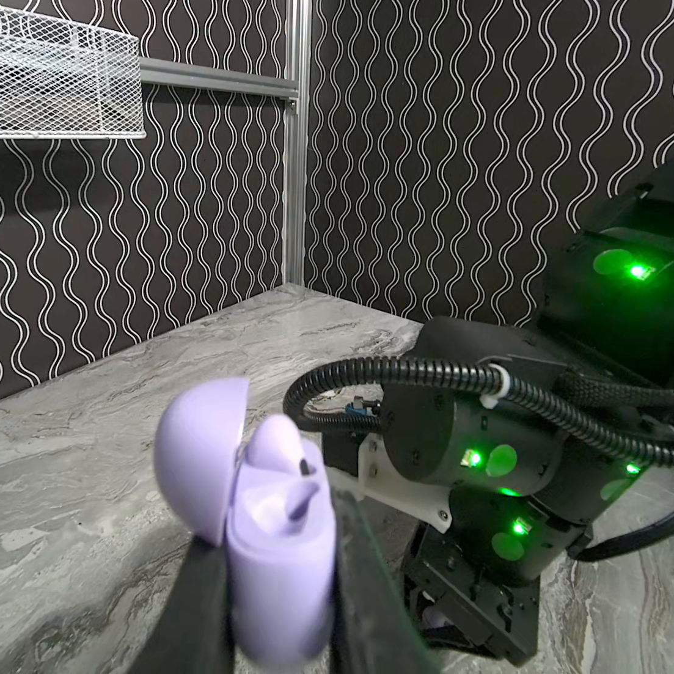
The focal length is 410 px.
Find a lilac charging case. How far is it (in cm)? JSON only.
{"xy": [255, 504], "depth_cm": 6.8}
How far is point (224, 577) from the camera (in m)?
0.062
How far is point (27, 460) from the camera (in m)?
0.435
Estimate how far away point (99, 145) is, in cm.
60.8
